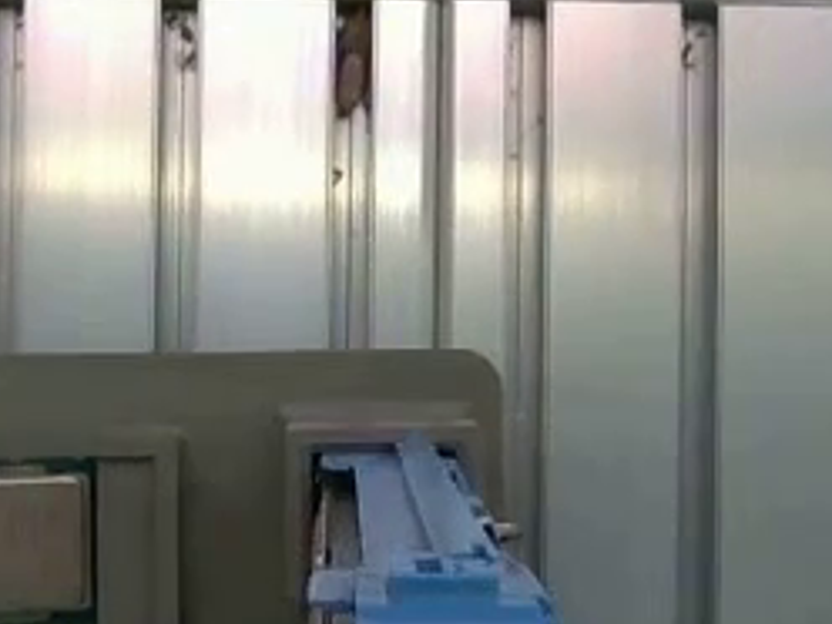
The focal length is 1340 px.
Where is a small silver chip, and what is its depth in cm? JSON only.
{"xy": [8, 528], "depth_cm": 28.4}
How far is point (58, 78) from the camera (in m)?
0.305
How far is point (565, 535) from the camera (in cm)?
30.4
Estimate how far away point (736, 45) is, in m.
0.308
